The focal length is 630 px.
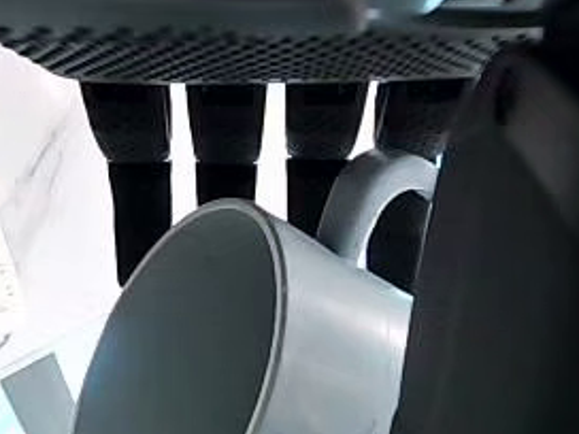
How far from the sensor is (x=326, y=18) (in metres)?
0.06

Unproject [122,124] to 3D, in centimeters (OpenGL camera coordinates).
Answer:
(-3.4, 1.9, -13.2)

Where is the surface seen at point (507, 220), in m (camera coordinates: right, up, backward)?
(0.017, 0.000, -0.050)

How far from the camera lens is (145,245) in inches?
6.15

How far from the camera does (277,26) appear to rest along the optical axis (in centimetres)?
6.4

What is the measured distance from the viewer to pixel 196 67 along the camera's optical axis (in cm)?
8.7

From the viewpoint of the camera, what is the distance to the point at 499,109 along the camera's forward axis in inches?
2.06

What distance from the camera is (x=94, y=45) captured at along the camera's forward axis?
77 mm

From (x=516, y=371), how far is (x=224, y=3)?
4.0cm

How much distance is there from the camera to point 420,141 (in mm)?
128

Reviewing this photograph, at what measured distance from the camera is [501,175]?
0.168ft

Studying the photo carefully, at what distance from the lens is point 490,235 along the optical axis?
2.06 inches

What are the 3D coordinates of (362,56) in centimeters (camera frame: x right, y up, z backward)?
(0.9, 1.9, -7.7)
